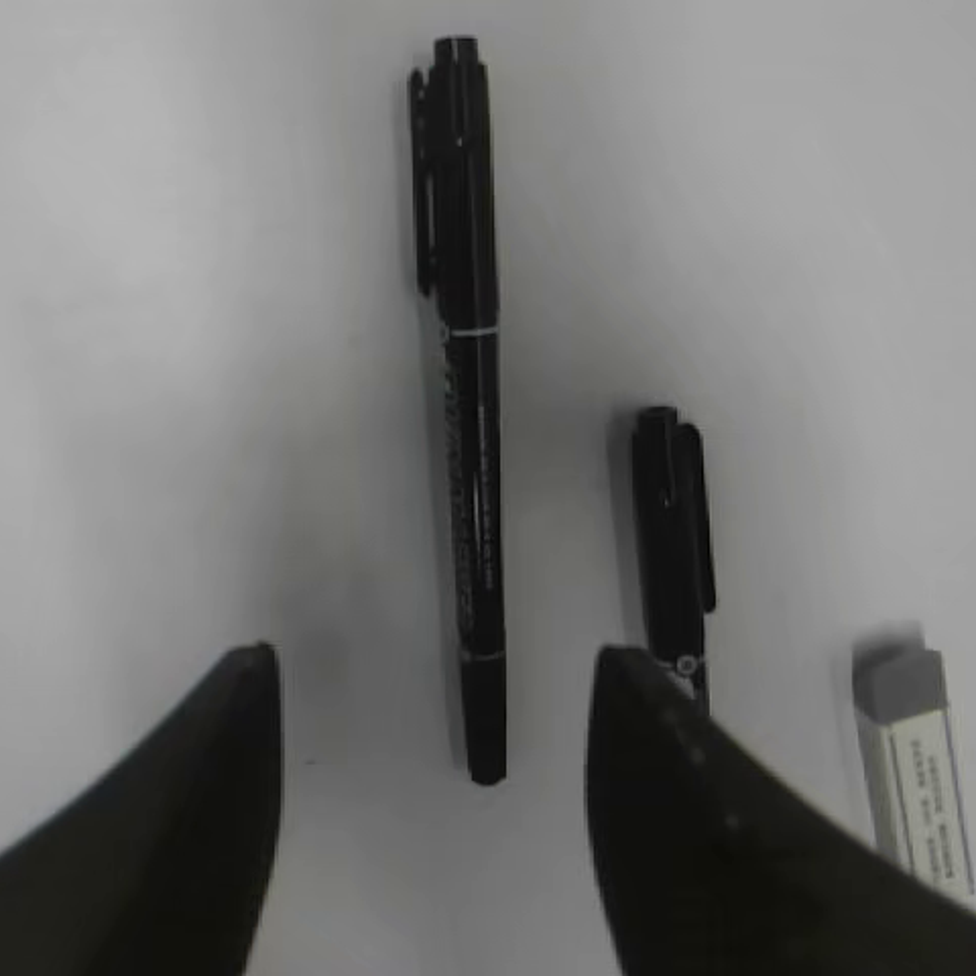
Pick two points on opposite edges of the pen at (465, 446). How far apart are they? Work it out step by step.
Physical span: about 13.9 cm
Endpoints: (445, 39), (482, 784)
Apparent span = sqrt((482 - 445)^2 + (784 - 39)^2) = 746 px
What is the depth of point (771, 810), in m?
0.08
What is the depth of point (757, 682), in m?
0.21
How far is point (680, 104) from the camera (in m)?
0.18
